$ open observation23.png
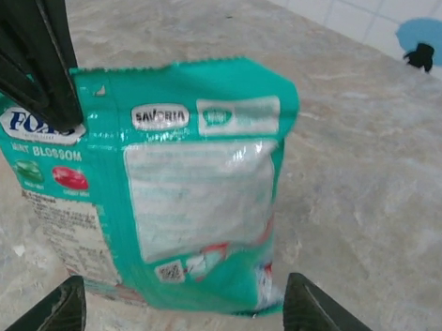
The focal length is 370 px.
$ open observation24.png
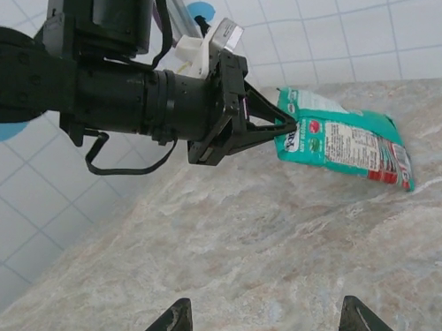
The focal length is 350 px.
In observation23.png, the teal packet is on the left.
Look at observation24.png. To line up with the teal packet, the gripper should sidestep right.
